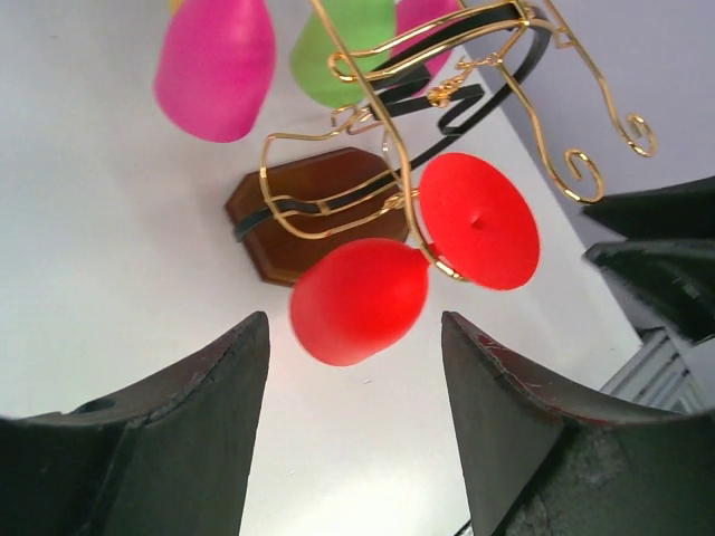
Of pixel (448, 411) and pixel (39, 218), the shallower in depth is pixel (39, 218).
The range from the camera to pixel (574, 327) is 61 cm.
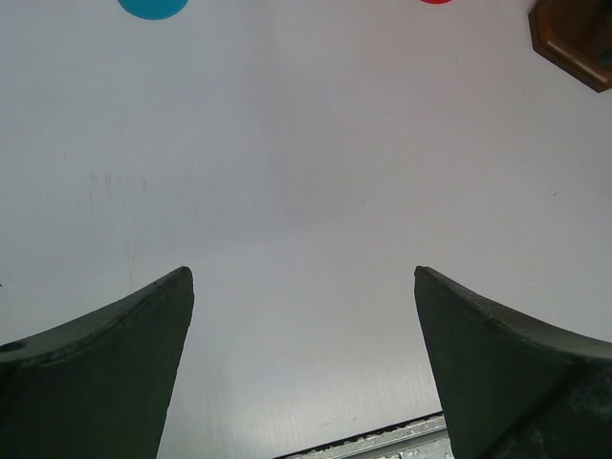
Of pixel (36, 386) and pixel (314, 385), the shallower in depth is pixel (36, 386).
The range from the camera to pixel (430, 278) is 13 cm.
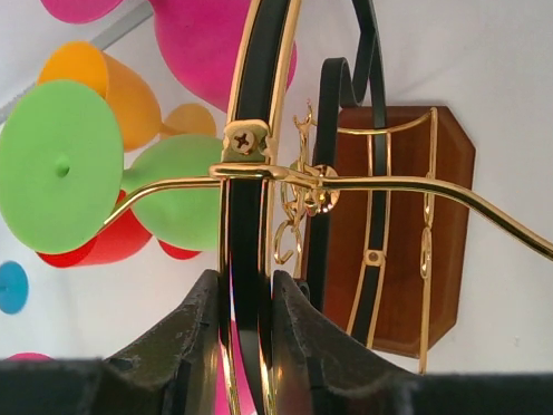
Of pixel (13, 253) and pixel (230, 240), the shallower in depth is pixel (230, 240).
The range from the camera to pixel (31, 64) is 57 cm.
